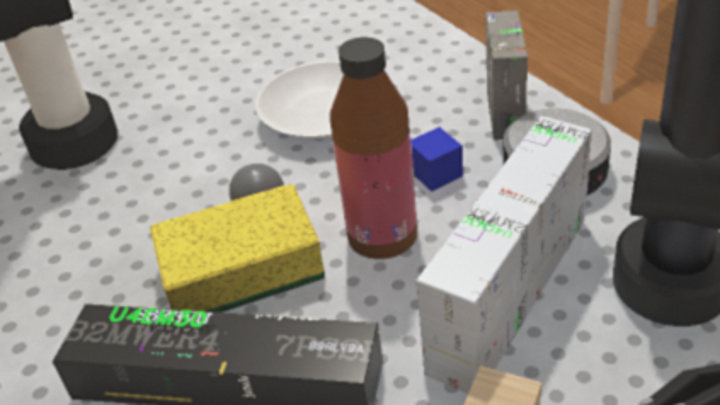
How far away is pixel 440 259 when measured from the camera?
509 mm

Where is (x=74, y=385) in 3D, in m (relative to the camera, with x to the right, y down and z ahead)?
(-0.177, 0.113, 0.564)

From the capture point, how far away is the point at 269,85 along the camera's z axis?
79.0cm

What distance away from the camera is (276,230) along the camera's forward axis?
24.28 inches

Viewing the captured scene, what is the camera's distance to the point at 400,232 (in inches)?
24.67

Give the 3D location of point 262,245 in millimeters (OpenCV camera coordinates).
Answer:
(-66, 29, 607)

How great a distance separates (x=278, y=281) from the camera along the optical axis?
0.616 meters

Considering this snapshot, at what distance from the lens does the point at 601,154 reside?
650 millimetres

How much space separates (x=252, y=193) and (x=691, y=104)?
326 millimetres

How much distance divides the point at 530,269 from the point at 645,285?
7.6 cm

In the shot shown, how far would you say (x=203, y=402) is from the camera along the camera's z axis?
1.811ft

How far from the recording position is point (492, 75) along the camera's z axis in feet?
2.255

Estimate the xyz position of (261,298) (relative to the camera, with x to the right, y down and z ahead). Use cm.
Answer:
(-6.9, 6.7, 62.1)

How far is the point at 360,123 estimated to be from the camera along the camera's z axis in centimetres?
56.2
